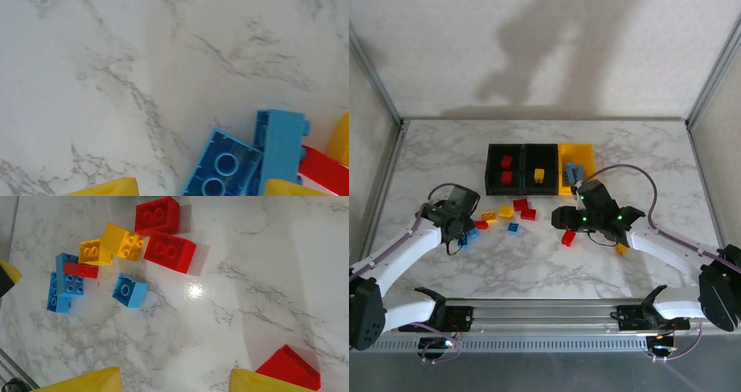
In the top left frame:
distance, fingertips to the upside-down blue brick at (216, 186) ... 6cm.
